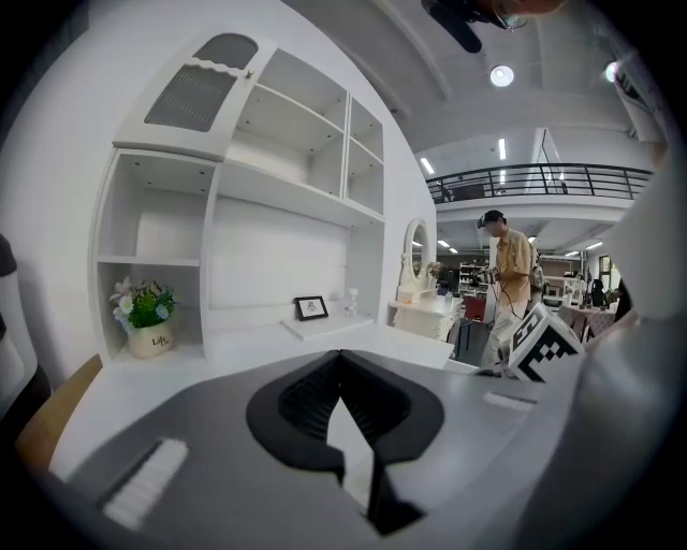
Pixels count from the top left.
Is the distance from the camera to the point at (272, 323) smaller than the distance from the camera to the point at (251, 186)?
nope

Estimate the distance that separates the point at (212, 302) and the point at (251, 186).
433 mm

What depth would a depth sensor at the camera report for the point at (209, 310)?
481 mm

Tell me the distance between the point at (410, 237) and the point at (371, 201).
829 mm

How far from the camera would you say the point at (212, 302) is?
503 mm

